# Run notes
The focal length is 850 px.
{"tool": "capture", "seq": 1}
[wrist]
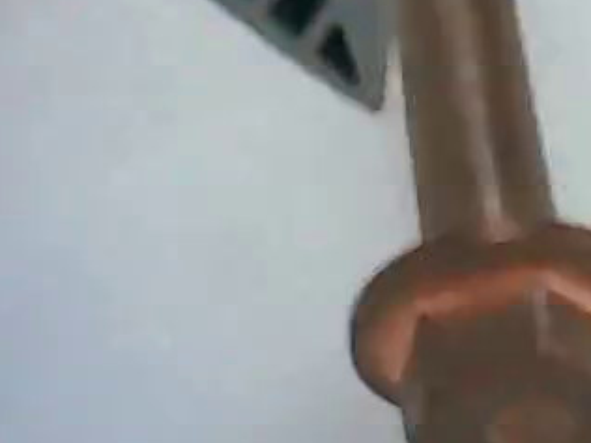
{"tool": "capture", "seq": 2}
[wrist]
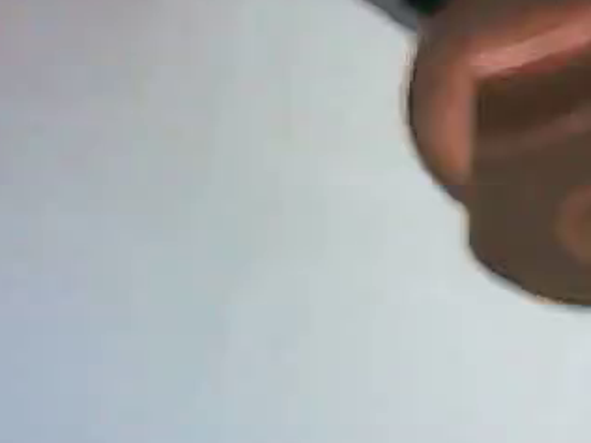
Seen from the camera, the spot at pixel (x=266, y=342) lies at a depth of 10.1 inches.
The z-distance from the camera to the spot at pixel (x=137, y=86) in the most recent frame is 10.3 inches.
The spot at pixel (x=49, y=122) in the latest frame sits 10.4 inches from the camera.
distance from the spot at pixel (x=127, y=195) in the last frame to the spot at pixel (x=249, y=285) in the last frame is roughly 1.8 inches
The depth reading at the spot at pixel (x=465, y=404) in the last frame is 9.8 inches.
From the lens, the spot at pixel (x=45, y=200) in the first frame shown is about 6.3 inches away.
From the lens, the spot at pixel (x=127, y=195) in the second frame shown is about 10.3 inches away.
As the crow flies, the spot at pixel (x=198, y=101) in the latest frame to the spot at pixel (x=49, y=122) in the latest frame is 1.8 inches.
